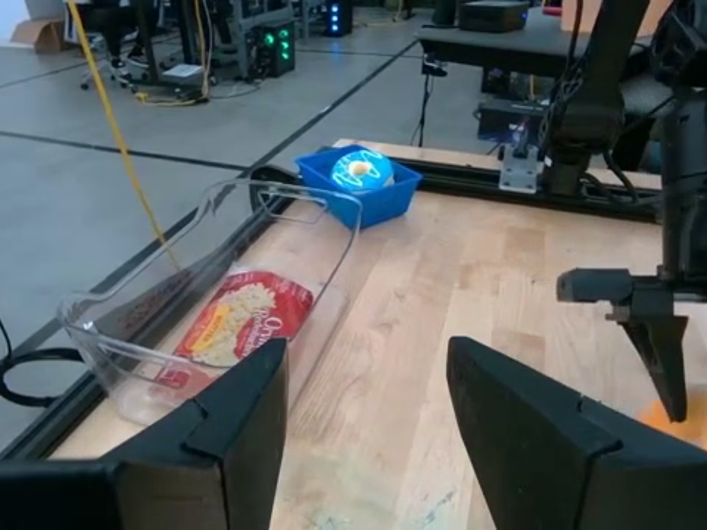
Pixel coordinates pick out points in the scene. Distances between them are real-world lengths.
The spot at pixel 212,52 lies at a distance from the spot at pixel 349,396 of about 4786 millimetres.
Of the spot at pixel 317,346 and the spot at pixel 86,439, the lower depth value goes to the spot at pixel 86,439.
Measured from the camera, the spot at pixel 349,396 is 395 millimetres away.
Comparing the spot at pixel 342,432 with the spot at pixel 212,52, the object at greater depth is the spot at pixel 212,52.
